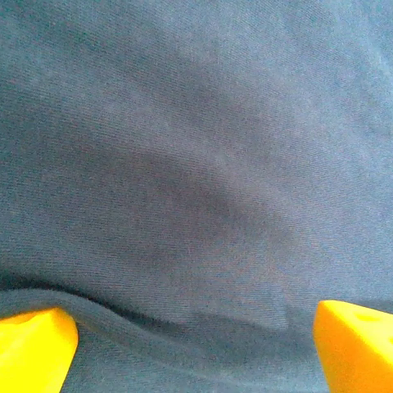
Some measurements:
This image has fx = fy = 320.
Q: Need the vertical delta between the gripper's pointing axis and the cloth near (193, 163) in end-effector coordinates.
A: up by 3.5 cm
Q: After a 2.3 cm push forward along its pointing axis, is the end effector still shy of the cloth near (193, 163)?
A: yes
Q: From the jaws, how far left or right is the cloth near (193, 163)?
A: right by 0.1 cm
